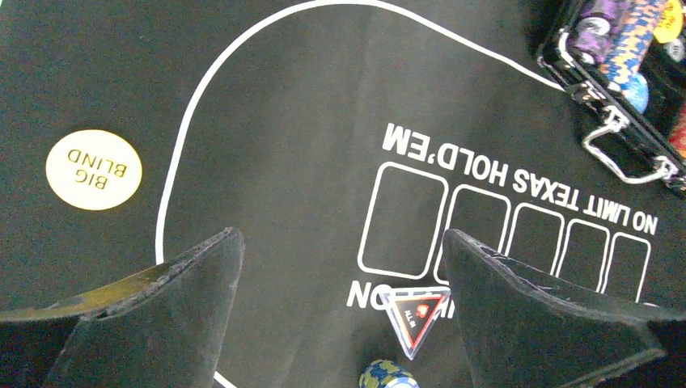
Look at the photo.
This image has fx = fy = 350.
### Counting items across the picture from one side, which side, right or left, should you count from for the yellow button at [94, 167] to be counted before the red triangular marker at [412, 305]? Answer in JSON.
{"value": "left"}

### If a loop walks image rows from top to bottom, which of the red triangular marker at [412, 305] or the yellow button at [94, 167] does it hit last? Answer in JSON.
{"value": "the red triangular marker"}

### Using the usual image convention with the origin at the top-left corner, which has a smaller row index: the yellow button at [94, 167] or the red triangular marker at [412, 305]? Answer in JSON.
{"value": "the yellow button"}

### Scanning the image right to left, which of the red triangular marker at [412, 305] or the yellow button at [94, 167] would the arm reach last? Answer in JSON.
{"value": "the yellow button"}

